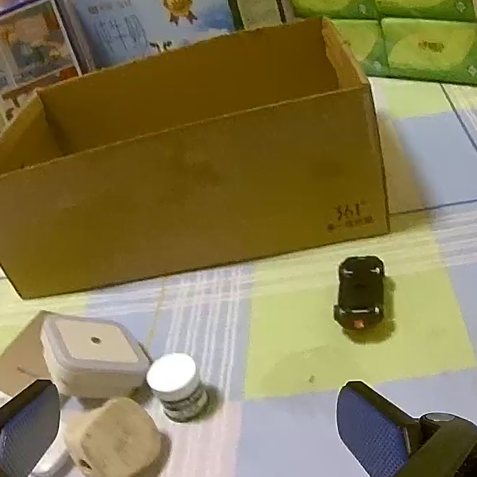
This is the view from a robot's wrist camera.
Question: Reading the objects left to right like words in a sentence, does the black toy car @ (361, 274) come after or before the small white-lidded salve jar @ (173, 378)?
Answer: After.

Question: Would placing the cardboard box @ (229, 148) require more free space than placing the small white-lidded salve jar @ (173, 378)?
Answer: Yes.

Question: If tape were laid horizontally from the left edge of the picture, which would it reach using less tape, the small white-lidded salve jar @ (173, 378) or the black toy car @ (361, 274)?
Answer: The small white-lidded salve jar.

